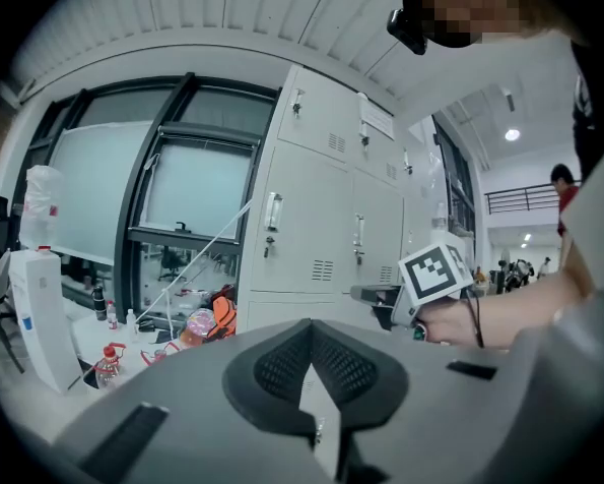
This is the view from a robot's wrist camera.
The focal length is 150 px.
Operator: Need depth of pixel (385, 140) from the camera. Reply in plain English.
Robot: The camera depth at pixel (385, 140) is 591 mm.
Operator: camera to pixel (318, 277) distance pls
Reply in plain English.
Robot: From the viewpoint of this photo, pixel (318, 277) is 458 mm away.
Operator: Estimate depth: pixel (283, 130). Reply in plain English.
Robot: From where the picture was taken, pixel (283, 130) is about 429 mm away.
